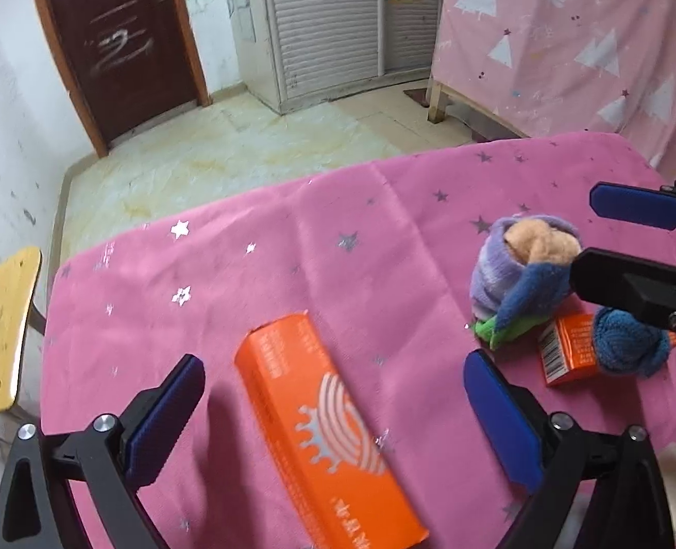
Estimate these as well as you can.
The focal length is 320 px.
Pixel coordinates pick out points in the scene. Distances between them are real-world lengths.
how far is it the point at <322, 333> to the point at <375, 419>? Straight line: 0.041 meters.
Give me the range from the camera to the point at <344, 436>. Approximately 0.090 meters.
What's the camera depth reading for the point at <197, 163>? That's 1.472 meters.
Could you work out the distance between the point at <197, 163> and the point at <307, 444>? Approximately 1.690 meters.
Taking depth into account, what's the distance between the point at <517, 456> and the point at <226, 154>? ~1.697 meters
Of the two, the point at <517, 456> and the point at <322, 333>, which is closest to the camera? The point at <517, 456> is nearer the lens.
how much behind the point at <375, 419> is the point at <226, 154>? 1.383 meters more distance.
